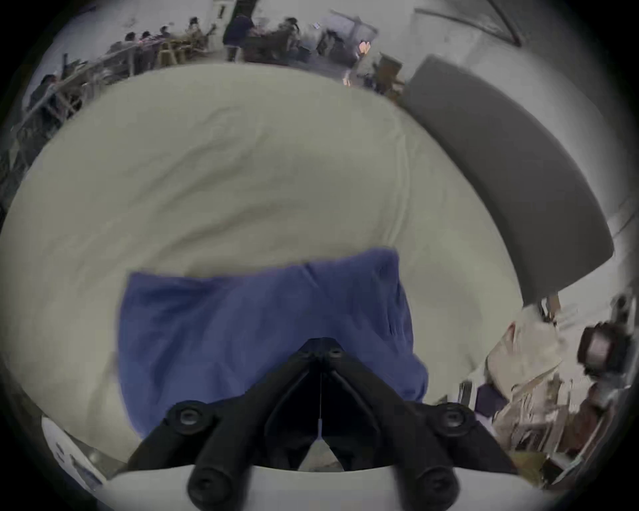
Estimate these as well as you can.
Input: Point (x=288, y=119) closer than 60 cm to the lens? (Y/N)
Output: Y
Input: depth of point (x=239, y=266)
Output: Looking through the camera, point (x=239, y=266) is about 19.2 cm away.
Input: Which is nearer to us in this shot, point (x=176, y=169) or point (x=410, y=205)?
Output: From the camera's viewpoint, the closer of point (x=176, y=169) and point (x=410, y=205) is point (x=176, y=169).
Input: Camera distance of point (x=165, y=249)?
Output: The depth of point (x=165, y=249) is 17.0 cm.
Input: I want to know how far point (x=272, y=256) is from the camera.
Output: Point (x=272, y=256) lies at roughly 20.8 cm from the camera.
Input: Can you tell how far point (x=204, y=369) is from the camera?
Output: In camera coordinates, point (x=204, y=369) has a depth of 11.0 cm.
